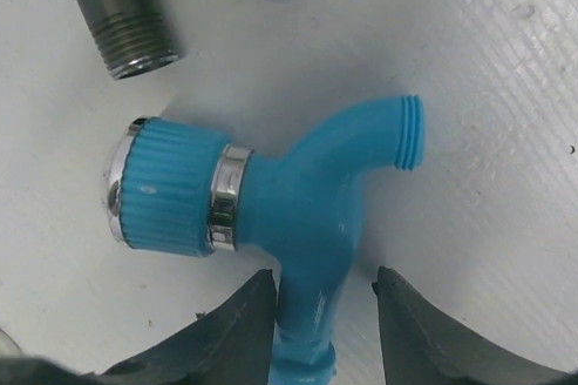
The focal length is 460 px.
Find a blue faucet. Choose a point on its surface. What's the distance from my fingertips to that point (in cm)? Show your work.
Where the fingertips would meet: at (326, 278), depth ≈ 14.9 cm
Blue faucet: at (190, 194), depth ≈ 11.9 cm
Ahead = object depth − fingertip depth = 11.9 − 14.9 = -3.0 cm
Right of the fingertips ≈ -3.5 cm
Down from the fingertips ≈ -2.5 cm
Distance = √(ahead² + right² + down²) = √((-3.0)² + (-3.5)² + (-2.5)²) = 5.2 cm
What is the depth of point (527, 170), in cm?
13.4
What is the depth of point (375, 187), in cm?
14.5
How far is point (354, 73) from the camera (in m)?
0.134
